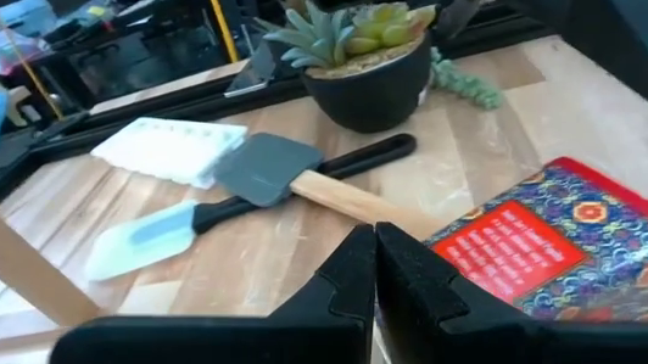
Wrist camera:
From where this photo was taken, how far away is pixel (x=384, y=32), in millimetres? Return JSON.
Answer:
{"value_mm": 286}
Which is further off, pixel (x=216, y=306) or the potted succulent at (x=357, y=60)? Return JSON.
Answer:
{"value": "potted succulent at (x=357, y=60)"}
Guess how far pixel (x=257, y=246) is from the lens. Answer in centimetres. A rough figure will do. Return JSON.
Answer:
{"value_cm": 26}
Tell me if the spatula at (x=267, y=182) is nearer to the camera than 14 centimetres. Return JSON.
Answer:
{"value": false}
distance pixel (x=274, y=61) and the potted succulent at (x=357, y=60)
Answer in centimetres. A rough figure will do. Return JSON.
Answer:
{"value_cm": 14}
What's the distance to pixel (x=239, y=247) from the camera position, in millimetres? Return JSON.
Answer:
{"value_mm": 268}
